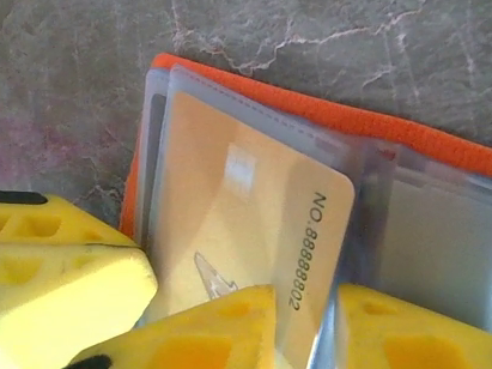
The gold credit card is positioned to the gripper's left.
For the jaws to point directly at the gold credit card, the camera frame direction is up.
